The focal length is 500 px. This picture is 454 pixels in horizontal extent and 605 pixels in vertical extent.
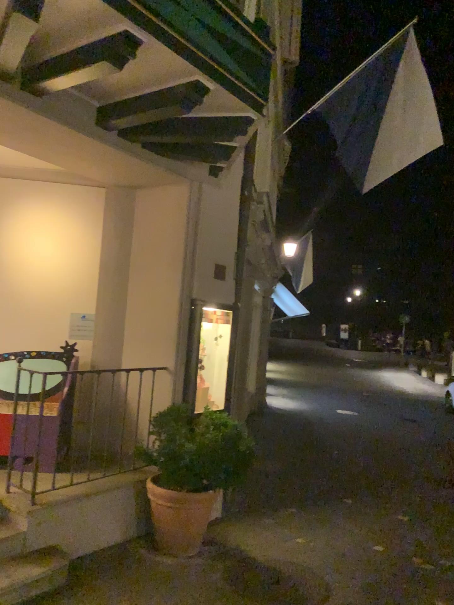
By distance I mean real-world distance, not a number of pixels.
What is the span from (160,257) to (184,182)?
69cm

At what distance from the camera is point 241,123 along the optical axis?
342cm

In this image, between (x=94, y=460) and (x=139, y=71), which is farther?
(x=94, y=460)

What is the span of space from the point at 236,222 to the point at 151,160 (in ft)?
3.68

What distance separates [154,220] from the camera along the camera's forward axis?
450cm

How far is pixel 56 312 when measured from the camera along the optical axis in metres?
4.77

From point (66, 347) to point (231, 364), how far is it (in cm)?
153

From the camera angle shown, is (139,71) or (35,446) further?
(35,446)

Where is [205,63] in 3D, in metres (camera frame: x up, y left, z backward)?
(1.33, 0.12, -2.89)

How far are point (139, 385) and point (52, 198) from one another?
1.98 meters

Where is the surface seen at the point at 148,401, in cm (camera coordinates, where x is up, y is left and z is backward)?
(-91, 66, -431)

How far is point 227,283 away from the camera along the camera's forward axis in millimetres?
4648

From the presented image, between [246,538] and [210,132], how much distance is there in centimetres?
313

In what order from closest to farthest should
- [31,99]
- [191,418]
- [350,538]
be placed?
[31,99] → [191,418] → [350,538]

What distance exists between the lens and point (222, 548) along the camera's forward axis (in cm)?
380

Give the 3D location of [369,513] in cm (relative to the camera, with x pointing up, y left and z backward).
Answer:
(-210, -138, -487)

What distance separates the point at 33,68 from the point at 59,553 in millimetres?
2935

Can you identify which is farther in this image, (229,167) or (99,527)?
(229,167)

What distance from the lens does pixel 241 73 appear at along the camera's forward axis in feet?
10.4

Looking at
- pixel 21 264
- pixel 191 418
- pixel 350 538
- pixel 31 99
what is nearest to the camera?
pixel 31 99

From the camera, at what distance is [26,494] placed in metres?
3.38

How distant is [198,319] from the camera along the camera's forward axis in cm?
436

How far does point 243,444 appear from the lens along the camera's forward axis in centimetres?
373
